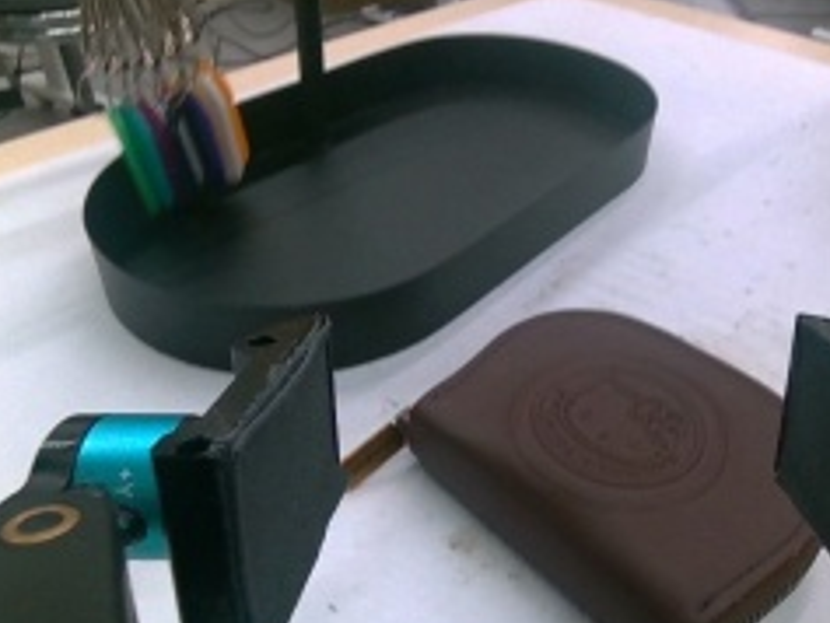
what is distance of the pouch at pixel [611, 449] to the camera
20 cm
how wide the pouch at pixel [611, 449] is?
11 cm
